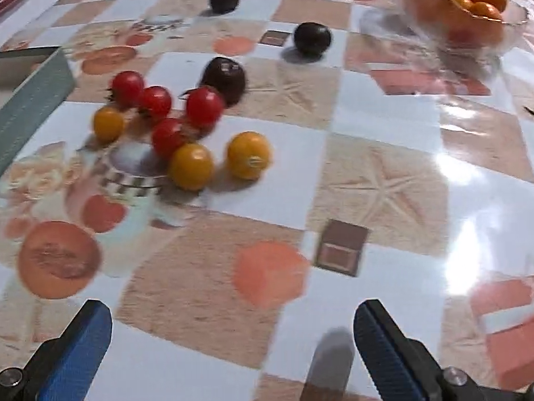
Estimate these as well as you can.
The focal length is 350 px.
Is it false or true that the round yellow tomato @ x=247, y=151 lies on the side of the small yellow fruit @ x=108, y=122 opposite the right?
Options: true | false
false
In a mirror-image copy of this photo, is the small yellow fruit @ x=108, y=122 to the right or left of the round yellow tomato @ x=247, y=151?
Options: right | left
right
